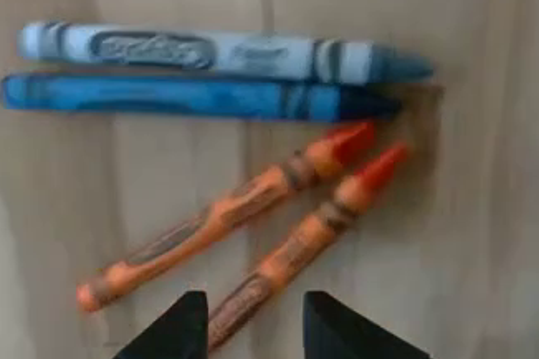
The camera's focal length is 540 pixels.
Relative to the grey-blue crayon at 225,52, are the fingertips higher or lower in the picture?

lower

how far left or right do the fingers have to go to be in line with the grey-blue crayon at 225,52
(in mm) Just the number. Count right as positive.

-7

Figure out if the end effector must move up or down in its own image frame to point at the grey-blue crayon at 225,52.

up

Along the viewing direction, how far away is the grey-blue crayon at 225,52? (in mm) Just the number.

114

